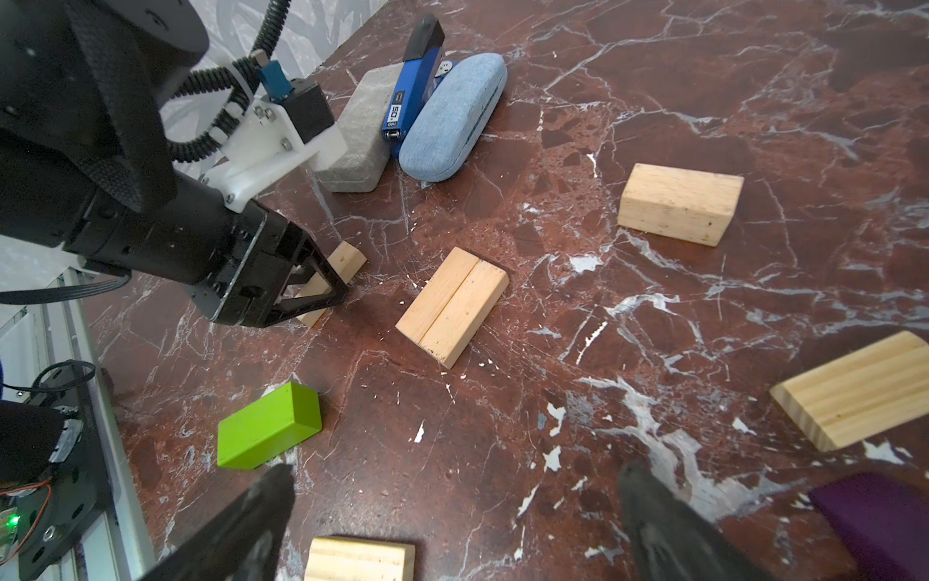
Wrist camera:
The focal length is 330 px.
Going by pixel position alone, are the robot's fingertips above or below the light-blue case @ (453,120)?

below

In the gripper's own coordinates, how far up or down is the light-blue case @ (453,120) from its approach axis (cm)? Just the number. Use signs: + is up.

8.5

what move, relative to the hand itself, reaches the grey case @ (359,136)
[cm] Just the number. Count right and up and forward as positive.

[-9.2, 7.0, 31.4]

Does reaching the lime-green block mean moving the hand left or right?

left

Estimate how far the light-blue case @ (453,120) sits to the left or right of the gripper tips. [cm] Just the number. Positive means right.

0.5

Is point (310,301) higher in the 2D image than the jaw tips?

yes

